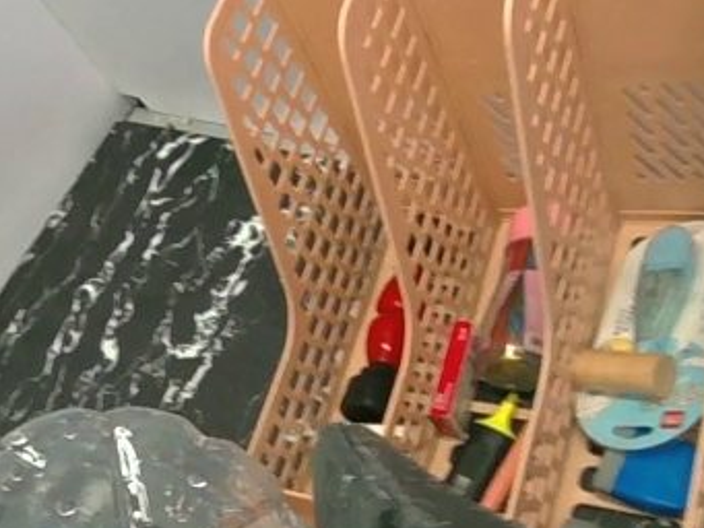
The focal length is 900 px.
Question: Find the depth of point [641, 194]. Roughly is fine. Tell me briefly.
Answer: The depth is 61 centimetres.

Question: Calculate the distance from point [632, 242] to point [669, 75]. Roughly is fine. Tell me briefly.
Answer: Approximately 14 centimetres.

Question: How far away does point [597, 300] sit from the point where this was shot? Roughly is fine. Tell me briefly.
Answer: It's 60 centimetres away.

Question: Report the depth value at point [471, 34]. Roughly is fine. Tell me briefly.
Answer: 53 centimetres.

